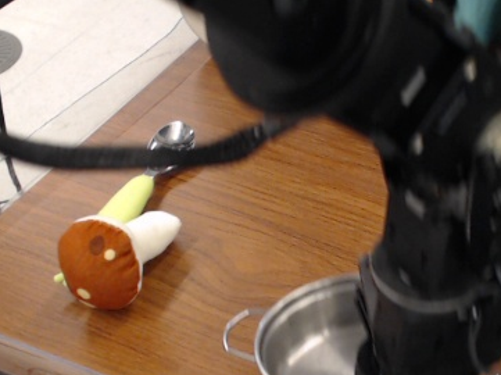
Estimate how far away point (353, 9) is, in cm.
16.4
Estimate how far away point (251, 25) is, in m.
0.157
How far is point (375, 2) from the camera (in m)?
0.168
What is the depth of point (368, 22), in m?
0.169
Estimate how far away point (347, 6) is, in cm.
16.5
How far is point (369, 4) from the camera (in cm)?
16.7
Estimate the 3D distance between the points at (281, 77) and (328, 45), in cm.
1.2
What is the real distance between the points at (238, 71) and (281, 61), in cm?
1.1
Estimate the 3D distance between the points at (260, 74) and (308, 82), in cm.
1.0
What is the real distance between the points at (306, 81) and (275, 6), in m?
0.019
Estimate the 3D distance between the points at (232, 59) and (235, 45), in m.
0.003
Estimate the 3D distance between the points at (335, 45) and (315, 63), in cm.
0.5
